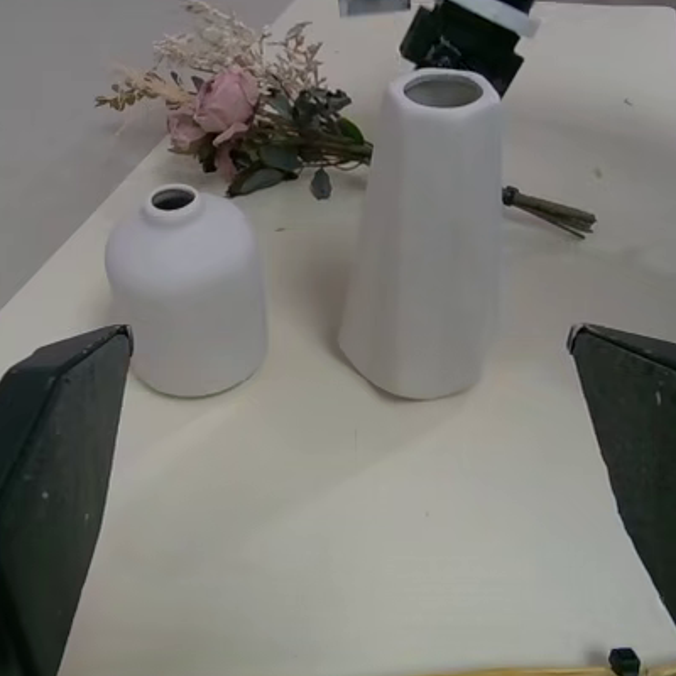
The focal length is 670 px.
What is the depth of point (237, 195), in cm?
44.4
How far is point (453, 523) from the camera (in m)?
0.267
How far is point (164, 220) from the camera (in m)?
0.276
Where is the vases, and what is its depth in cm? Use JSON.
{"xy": [425, 234], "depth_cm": 26.3}
